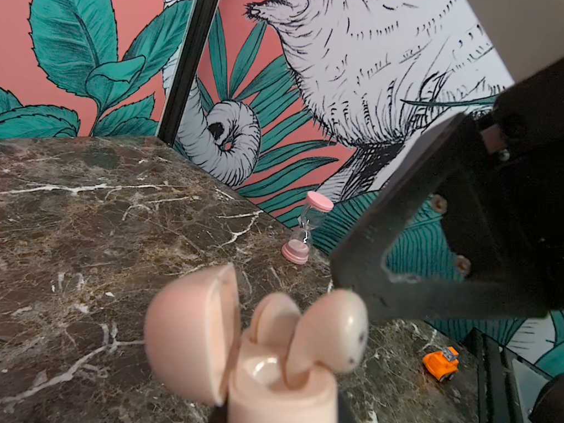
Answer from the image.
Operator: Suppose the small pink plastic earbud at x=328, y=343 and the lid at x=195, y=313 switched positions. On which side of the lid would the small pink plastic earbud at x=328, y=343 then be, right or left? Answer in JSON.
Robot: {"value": "left"}
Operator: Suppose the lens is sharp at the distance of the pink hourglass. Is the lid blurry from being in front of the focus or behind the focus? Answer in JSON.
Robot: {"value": "in front of the focus"}
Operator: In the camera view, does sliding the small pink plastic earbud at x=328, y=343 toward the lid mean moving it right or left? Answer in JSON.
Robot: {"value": "left"}
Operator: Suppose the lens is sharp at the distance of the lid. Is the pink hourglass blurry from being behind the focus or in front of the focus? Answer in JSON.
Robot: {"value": "behind the focus"}
